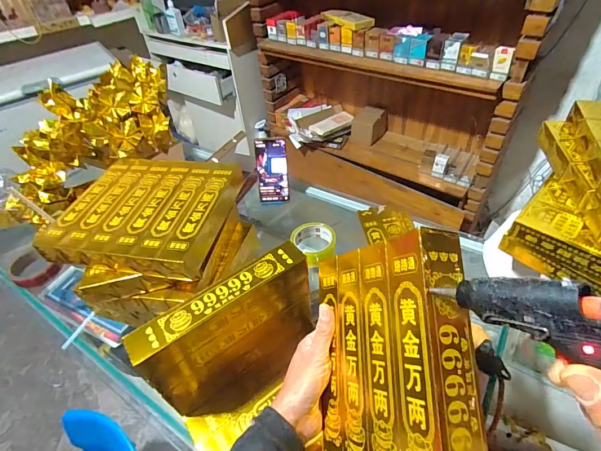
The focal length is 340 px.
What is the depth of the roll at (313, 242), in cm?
73.4
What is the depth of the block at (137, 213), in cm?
58.8
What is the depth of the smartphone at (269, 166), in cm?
83.5
